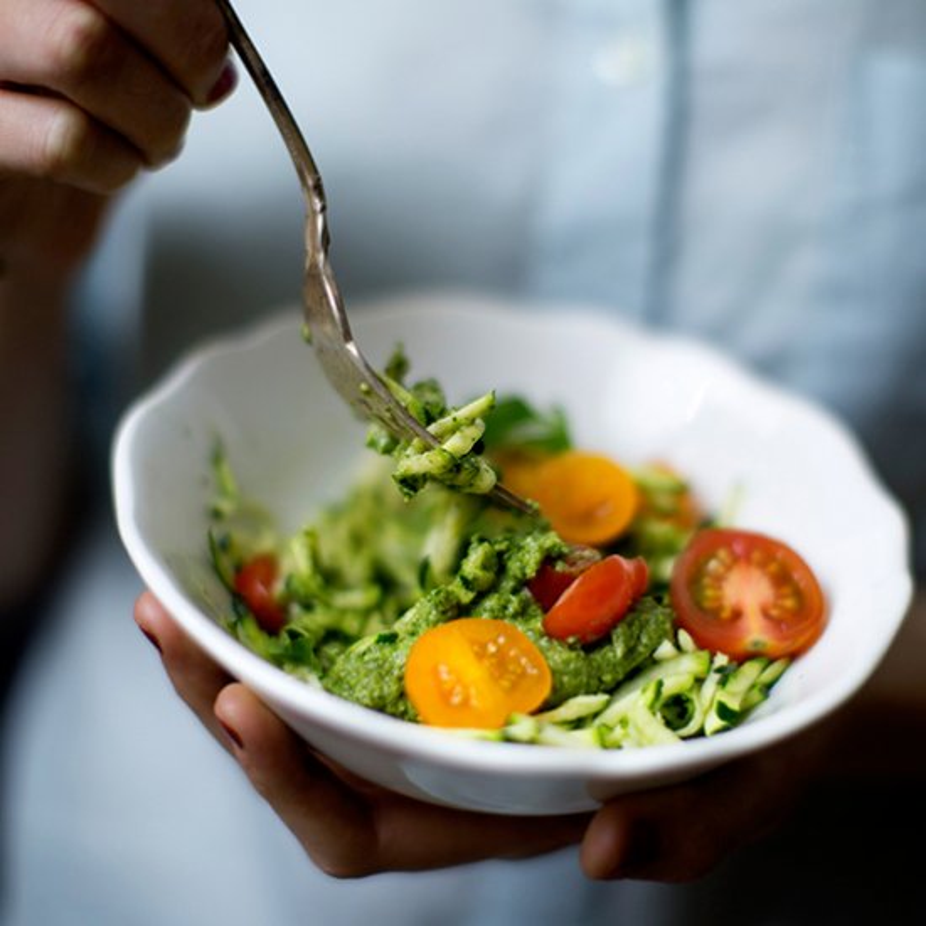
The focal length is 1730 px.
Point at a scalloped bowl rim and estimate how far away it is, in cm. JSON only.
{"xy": [416, 733], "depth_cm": 33.3}
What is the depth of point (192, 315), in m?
0.524
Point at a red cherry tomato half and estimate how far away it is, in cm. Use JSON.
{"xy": [746, 595], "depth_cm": 39.8}
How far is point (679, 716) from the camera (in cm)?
37.3
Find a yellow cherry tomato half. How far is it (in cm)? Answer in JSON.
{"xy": [475, 674], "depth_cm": 35.7}
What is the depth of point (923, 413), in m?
0.526
